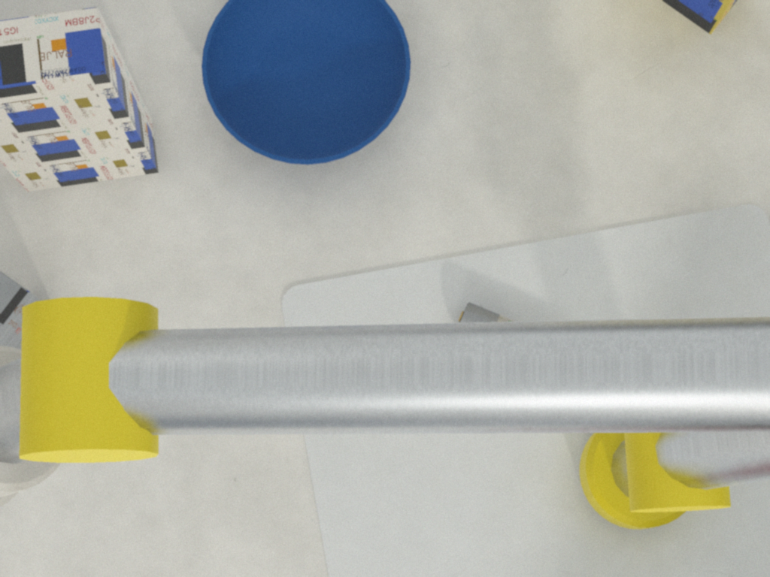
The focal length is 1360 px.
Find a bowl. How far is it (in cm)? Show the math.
Location: (306, 75)
Edges: (203, 82), (408, 82)
Apparent span = 408 − 203 = 205 px
Real span ≈ 13.3 cm
Distance = focal length × real span / apparent span = 1360 × 13.3 / 205 = 88.2 cm
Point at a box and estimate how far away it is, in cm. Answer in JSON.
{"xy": [69, 104], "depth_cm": 76.1}
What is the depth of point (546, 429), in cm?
49.7
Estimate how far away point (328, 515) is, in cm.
85.4
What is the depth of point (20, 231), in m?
0.89
